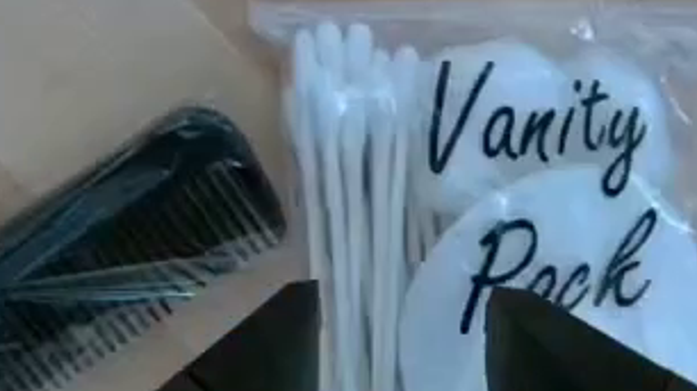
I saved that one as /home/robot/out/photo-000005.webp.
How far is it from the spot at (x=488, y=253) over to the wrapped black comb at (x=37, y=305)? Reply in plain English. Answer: Around 80mm.
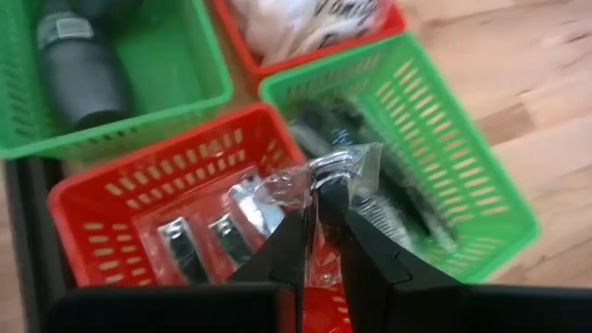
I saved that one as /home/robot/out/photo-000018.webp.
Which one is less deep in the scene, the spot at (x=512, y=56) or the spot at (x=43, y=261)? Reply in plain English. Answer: The spot at (x=43, y=261) is nearer the lens.
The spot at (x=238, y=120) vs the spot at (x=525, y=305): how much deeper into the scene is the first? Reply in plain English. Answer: About 124mm.
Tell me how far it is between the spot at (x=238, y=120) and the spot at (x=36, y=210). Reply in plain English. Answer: I'd say 124mm.
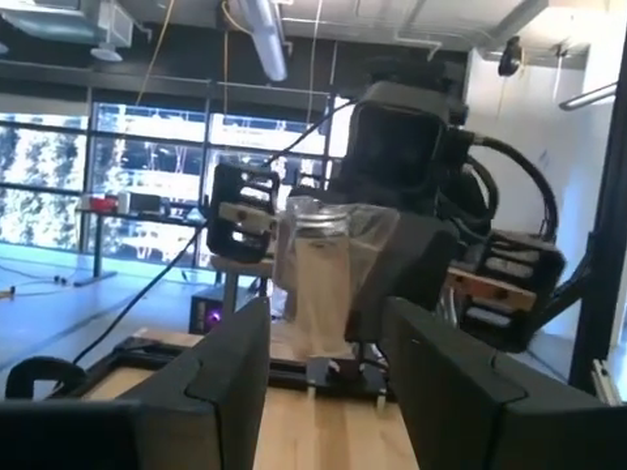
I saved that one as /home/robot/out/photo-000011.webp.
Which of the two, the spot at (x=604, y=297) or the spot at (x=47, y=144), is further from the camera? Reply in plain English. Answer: The spot at (x=47, y=144) is deeper.
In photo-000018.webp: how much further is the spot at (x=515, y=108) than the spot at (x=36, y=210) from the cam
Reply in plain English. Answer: Roughly 110mm.
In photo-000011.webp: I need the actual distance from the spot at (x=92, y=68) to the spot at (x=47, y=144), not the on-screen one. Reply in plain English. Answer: Best guess: 961mm.
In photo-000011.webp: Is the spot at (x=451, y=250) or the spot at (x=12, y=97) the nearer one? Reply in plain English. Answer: Should be the spot at (x=451, y=250).
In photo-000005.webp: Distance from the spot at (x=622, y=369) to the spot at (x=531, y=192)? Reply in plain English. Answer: Just about 63mm.
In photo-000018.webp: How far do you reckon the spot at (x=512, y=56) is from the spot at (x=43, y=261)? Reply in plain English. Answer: Somewhere around 407mm.
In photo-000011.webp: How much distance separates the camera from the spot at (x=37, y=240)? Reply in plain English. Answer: Close to 4562mm.
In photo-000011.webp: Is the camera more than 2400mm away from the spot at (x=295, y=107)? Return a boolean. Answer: True
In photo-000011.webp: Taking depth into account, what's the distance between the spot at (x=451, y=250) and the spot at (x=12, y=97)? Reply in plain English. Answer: Around 5653mm.
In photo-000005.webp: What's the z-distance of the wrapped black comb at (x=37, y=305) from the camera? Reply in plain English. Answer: It's 126mm away.
